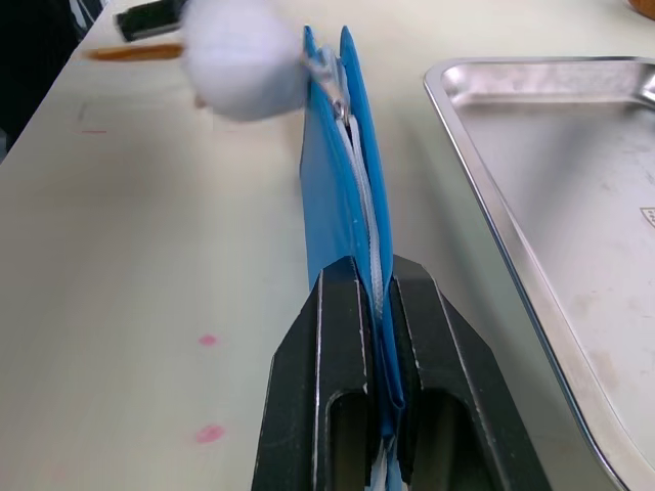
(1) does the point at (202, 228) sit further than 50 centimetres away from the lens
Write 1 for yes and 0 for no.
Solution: 0
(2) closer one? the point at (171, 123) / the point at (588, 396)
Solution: The point at (588, 396).
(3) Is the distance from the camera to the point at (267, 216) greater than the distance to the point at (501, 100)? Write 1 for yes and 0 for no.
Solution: 0
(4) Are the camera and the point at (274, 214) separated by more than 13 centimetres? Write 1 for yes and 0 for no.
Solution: 1
